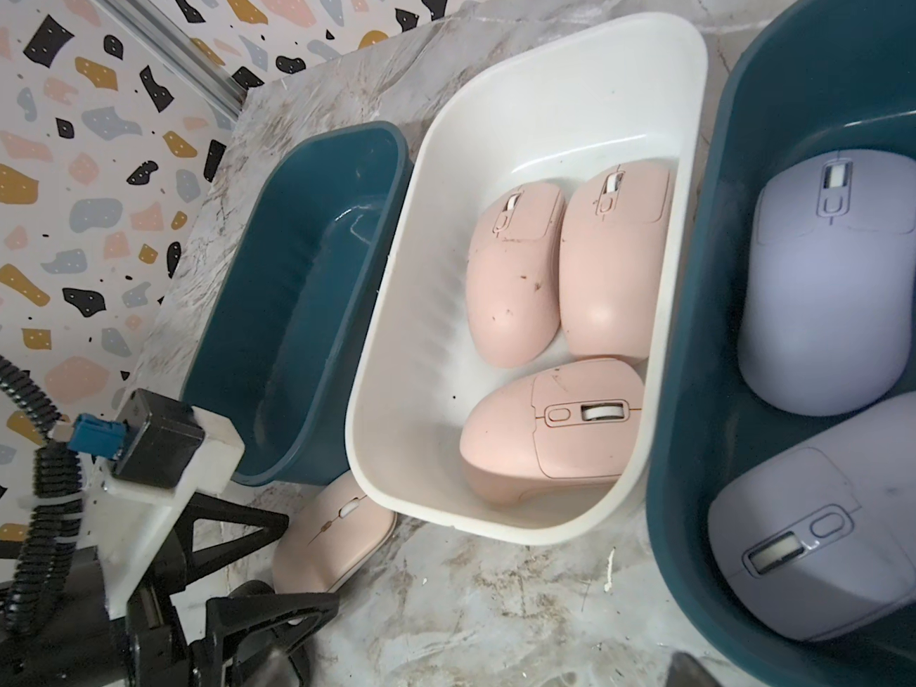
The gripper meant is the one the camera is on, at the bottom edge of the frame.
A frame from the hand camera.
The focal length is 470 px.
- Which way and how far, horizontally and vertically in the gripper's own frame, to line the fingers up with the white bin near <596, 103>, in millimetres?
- Move the gripper 64 mm to the right and 115 mm up.
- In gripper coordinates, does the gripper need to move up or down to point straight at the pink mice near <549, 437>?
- Shift down.
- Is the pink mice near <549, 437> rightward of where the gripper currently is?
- yes
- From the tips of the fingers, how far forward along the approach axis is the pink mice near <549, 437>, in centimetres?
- Roughly 13.2 cm ahead of the tips.
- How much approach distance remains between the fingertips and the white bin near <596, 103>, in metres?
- That'd be 0.254 m.
